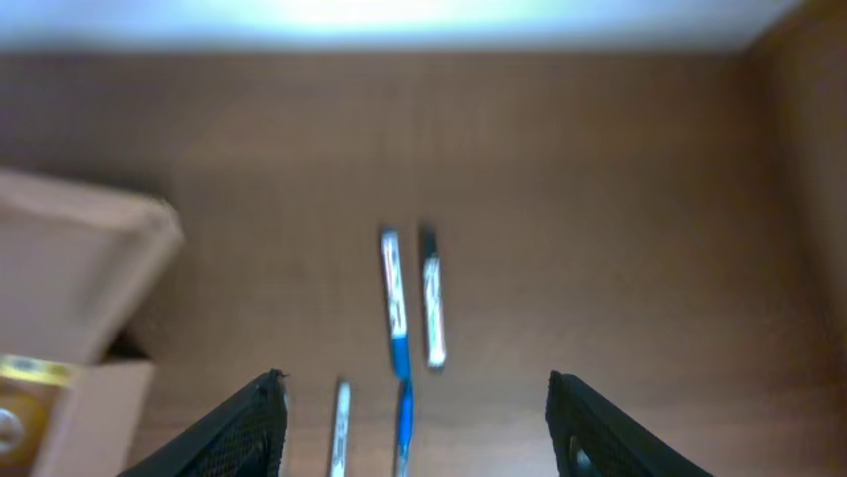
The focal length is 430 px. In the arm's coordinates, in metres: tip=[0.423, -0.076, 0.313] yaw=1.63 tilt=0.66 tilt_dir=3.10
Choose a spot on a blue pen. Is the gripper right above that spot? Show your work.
Blue pen: pixel (401, 358)
Spot straight below the gripper: (393, 350)
Offset right in the image ≈ 0.009 m
Offset up in the image ≈ -0.007 m
Image right, in the arm's axes = (cos(yaw), sin(yaw)) = (cos(1.63), sin(1.63)) = (-0.059, 0.998)
Image up, in the arm's axes = (-sin(yaw), cos(yaw)) = (-0.998, -0.059)
Move = offset right × image right + offset up × image up = 0.009 × (-0.059, 0.998) + (-0.007) × (-0.998, -0.059) = (0.006, 0.009) m
Target = tip + move = (0.423, -0.076) + (0.006, 0.009) = (0.429, -0.067) m
Length of the move = √(0.006² + 0.009²) = 0.011 m
Lined up (within 0.02 m)? 0.011 < 0.02, so yes
